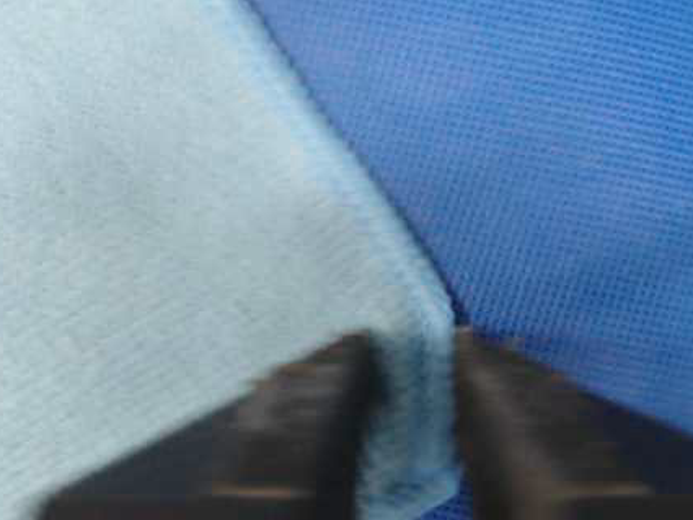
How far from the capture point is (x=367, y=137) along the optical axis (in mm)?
165

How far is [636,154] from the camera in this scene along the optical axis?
16.6 cm

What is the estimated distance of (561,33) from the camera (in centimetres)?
16.7

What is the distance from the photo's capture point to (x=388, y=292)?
6.37 inches

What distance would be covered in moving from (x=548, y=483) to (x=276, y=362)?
0.070 meters

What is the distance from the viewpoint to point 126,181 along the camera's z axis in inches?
6.42

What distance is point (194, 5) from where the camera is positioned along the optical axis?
6.52 inches

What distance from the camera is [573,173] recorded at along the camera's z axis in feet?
0.542

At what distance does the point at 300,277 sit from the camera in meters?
0.162

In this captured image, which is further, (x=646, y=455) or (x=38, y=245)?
(x=38, y=245)

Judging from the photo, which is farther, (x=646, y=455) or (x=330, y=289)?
(x=330, y=289)

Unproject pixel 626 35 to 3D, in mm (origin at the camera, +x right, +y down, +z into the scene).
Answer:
(44, -35, 167)

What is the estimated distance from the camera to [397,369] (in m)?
0.160

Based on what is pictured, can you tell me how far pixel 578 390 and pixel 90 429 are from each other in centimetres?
7.4

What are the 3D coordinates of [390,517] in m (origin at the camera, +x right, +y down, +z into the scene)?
(0.007, 0.039, 0.159)

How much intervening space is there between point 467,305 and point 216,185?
0.140 feet

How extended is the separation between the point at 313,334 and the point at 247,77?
0.041m

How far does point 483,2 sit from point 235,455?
0.092 m

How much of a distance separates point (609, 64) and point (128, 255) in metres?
0.080

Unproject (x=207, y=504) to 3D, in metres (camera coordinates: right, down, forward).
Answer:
(-0.012, 0.022, 0.093)

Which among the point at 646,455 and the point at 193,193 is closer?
the point at 646,455
